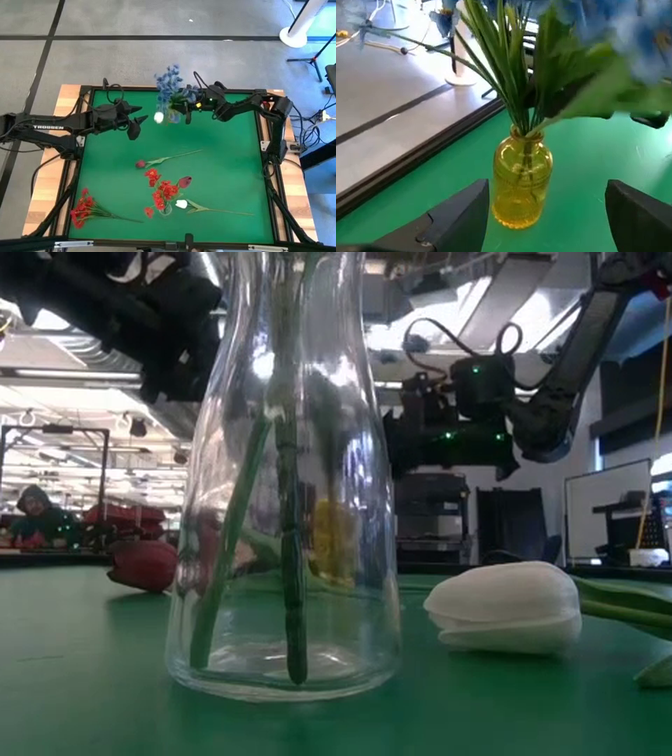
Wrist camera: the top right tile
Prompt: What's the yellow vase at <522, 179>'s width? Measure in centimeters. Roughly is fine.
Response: I'd put it at 6 cm.

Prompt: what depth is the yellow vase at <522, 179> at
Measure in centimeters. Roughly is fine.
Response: Approximately 28 cm.

